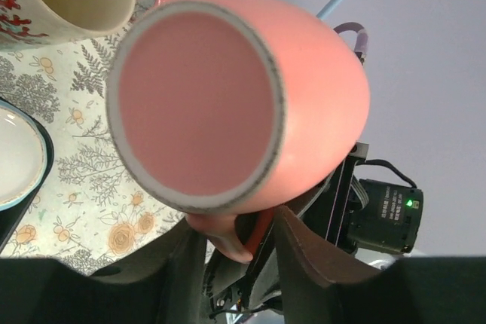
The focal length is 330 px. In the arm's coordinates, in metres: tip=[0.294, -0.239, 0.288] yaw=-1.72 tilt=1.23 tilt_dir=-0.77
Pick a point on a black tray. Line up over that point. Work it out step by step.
Black tray: pixel (0, 223)
Spot straight below the gripper: (35, 190)
Offset right in the picture ~ 0.005 m, ignoring height (the point only appears left of the landing spot because of the viewpoint)
Offset up in the picture ~ -0.034 m
Picture right, in the arm's axes = (cos(yaw), sin(yaw)) = (cos(-1.72), sin(-1.72)) = (-0.149, -0.989)
Picture up, in the arm's axes = (-sin(yaw), cos(yaw)) = (0.989, -0.149)
Move = offset right * picture right + offset up * picture up = 0.005 * (-0.149, -0.989) + (-0.034) * (0.989, -0.149) = (-0.034, 0.000) m
New position = tip + move = (0.294, -0.239) + (-0.034, 0.000) = (0.260, -0.239) m
Distance to move = sqrt((-0.034)**2 + 0.000**2) = 0.034 m
Lined up before moving (within 0.02 m)? 0.034 >= 0.02, so no
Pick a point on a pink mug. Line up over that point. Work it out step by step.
Pink mug: pixel (237, 97)
Spot straight below the gripper: (35, 190)
Offset right in the picture ~ -0.056 m, ignoring height (the point only appears right of the landing spot because of the viewpoint)
Offset up in the picture ~ 0.036 m
Picture right, in the arm's axes = (cos(yaw), sin(yaw)) = (cos(-1.72), sin(-1.72)) = (-0.149, -0.989)
Picture up, in the arm's axes = (-sin(yaw), cos(yaw)) = (0.989, -0.149)
Move = offset right * picture right + offset up * picture up = -0.056 * (-0.149, -0.989) + 0.036 * (0.989, -0.149) = (0.044, 0.050) m
New position = tip + move = (0.294, -0.239) + (0.044, 0.050) = (0.338, -0.189) m
Distance to move = sqrt(0.044**2 + 0.050**2) = 0.067 m
Lined up before moving (within 0.02 m)? 0.067 >= 0.02, so no
